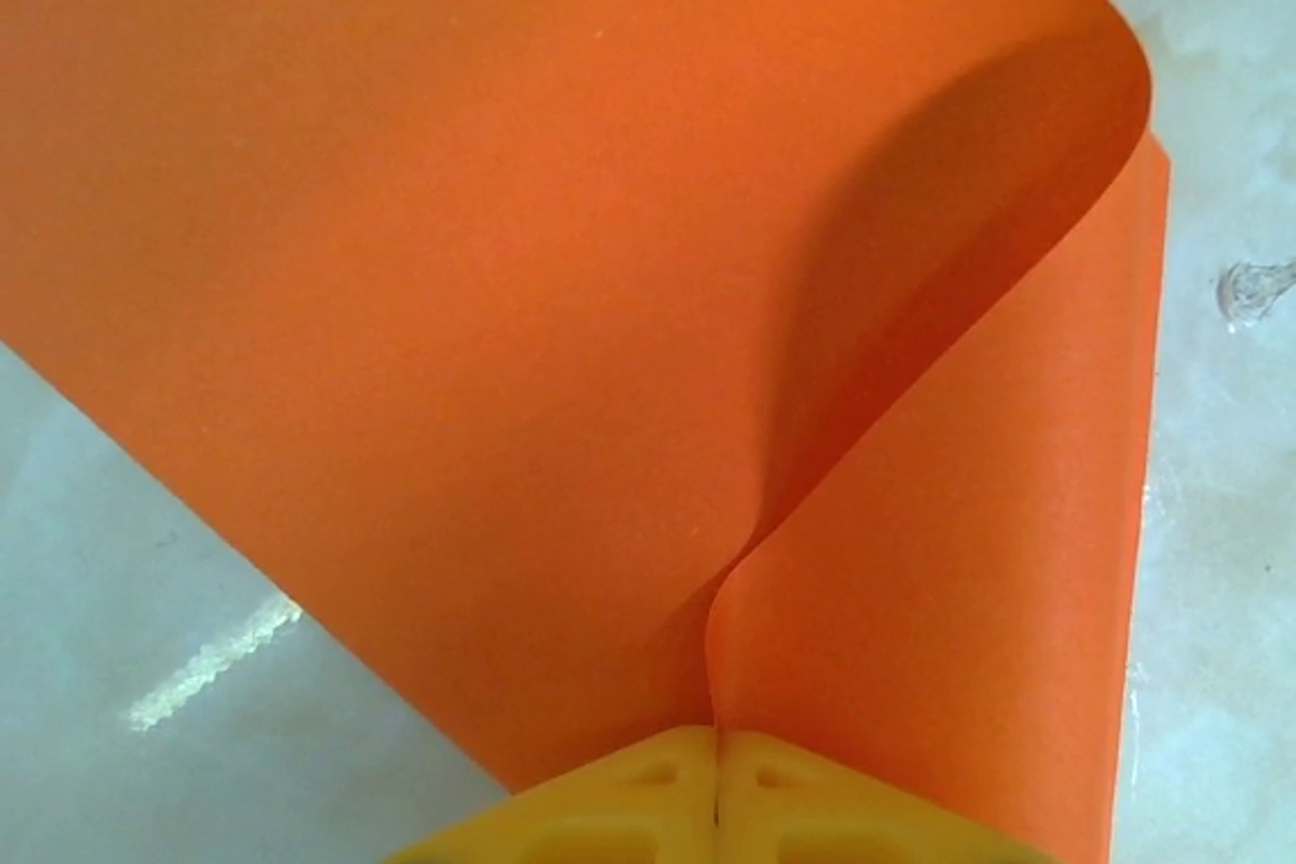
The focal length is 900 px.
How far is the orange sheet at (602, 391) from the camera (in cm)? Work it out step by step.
Actual span ≈ 10.7 cm
Endpoints: (64, 391), (1147, 391)
Apparent span = 1147 - 64 = 1083 px
Distance from the camera = focal length * actual span / apparent span = 900 * 10.7 / 1083 = 8.9 cm
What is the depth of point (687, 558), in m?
0.09
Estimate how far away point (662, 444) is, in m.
0.09
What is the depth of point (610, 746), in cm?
9.2
